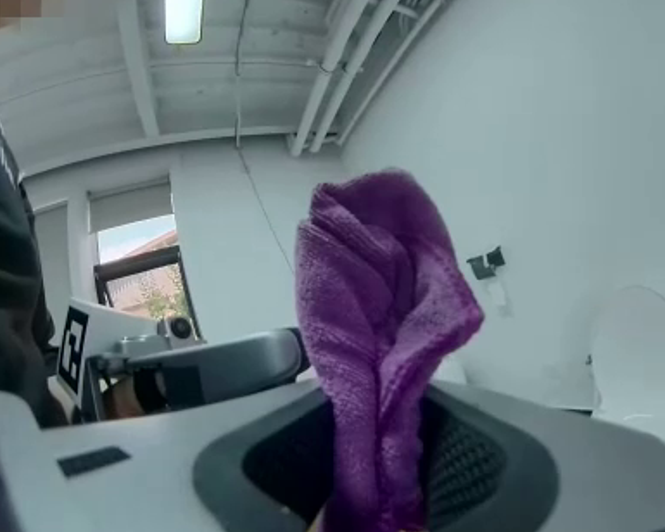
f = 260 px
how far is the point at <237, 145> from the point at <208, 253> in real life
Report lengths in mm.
Best guess: 954 mm.

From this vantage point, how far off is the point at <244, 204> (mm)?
Roughly 2016 mm from the viewpoint.

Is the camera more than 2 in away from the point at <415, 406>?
Yes

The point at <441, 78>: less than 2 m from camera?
Yes

